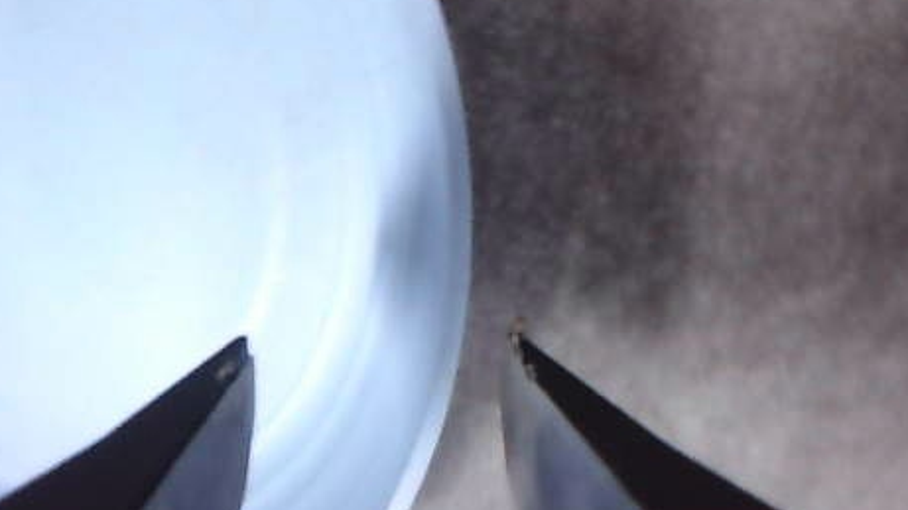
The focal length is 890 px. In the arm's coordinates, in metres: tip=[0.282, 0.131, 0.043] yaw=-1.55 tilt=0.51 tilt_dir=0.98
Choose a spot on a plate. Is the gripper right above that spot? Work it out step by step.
Plate: at (32, 113)
Spot straight below the gripper: (431, 369)
Offset right in the picture ≈ -0.079 m
Offset up in the picture ≈ 0.039 m
Picture right, in the arm's axes = (cos(yaw), sin(yaw)) = (cos(-1.55), sin(-1.55)) = (0.021, -1.000)
Picture up, in the arm's axes = (-sin(yaw), cos(yaw)) = (1.000, 0.021)
Move = offset right · picture right + offset up · picture up = -0.079 · (0.021, -1.000) + 0.039 · (1.000, 0.021) = (0.037, 0.080) m
New position = tip + move = (0.282, 0.131) + (0.037, 0.080) = (0.319, 0.211) m
Distance to move = √(0.037² + 0.080²) = 0.088 m
Lined up (within 0.02 m)? 0.088 ≥ 0.02, so no
